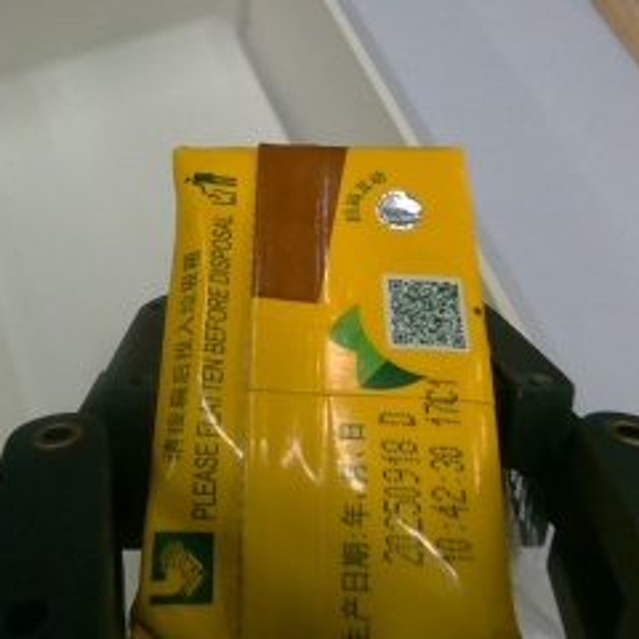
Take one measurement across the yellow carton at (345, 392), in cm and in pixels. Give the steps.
True size: about 4.4 cm
Opposite edges: (161, 392), (491, 392)
Apparent size = 491 - 161 = 330 px
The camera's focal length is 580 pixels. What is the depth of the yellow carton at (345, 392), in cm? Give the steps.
Depth = focal length * true size / apparent size = 580 * 4.4 / 330 = 7.7 cm
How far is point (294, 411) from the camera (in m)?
0.08
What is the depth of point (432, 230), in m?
0.09
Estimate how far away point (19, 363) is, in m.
0.27
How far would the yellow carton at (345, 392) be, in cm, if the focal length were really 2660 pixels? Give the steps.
Depth = focal length * true size / apparent size = 2660 * 4.4 / 330 = 35.5 cm
